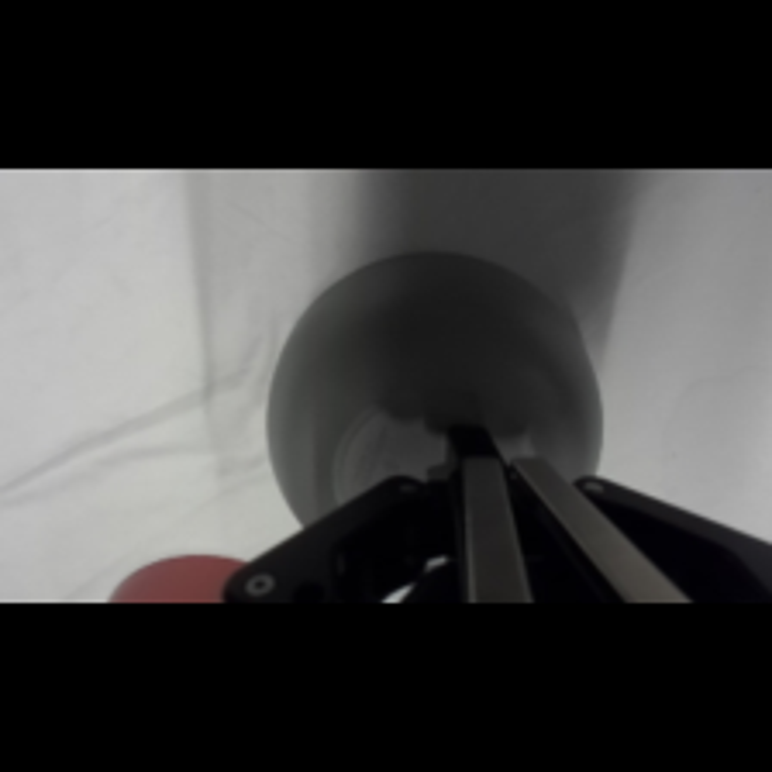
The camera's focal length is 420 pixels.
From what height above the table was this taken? It's 217 millimetres up.
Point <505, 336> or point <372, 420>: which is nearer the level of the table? It's point <505, 336>.
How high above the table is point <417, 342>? It's 60 millimetres up.
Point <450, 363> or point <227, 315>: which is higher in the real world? It's point <450, 363>.
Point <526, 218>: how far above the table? Its height is 0 millimetres.
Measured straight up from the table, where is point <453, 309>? It's 48 millimetres up.
